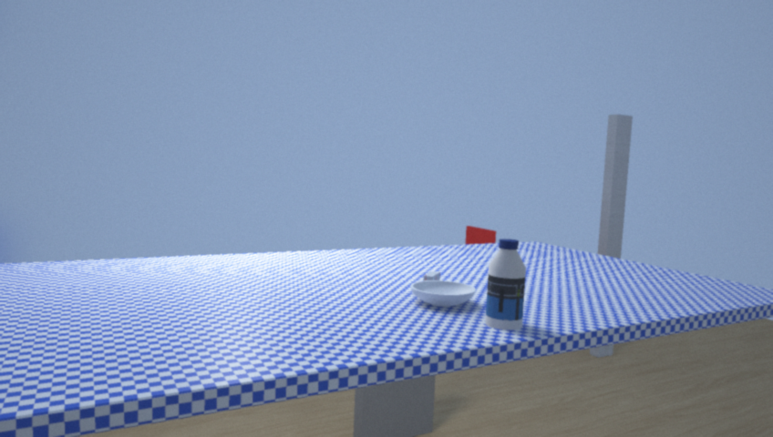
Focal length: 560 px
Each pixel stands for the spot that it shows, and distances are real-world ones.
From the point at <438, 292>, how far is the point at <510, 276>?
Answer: 224 mm
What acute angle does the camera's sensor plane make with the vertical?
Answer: 6°
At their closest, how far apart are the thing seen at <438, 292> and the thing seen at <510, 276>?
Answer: 62 mm
